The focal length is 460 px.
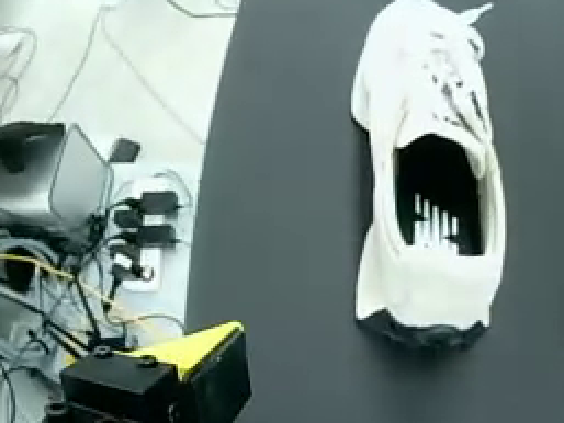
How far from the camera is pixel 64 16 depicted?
1695 mm

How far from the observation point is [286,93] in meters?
0.402

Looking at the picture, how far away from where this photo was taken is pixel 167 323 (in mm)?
997

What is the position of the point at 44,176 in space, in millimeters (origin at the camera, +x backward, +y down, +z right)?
(-936, -63, -535)

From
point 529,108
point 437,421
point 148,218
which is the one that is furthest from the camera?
point 148,218

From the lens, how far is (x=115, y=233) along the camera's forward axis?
3.496 ft

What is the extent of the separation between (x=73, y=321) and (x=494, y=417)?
974 mm

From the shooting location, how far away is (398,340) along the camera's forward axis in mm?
298

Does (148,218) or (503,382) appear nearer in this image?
(503,382)

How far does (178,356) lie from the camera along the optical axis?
0.102 metres

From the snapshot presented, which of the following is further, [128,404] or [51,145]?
[51,145]

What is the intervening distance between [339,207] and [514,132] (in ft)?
0.542

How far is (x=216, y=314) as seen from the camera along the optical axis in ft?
1.090

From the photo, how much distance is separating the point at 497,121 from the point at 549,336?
0.189m

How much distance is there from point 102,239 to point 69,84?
751 mm

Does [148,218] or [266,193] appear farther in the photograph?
[148,218]

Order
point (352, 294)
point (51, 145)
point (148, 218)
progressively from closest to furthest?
point (352, 294), point (51, 145), point (148, 218)

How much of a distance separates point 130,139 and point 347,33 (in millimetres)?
1076

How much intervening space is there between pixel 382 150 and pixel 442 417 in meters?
0.182

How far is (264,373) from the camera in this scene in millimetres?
310

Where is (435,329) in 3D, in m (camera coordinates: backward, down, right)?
(-0.241, 0.067, 0.082)

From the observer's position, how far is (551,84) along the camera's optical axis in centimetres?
37.0

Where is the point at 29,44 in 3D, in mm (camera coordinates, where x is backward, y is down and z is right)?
(-1663, -637, -1112)
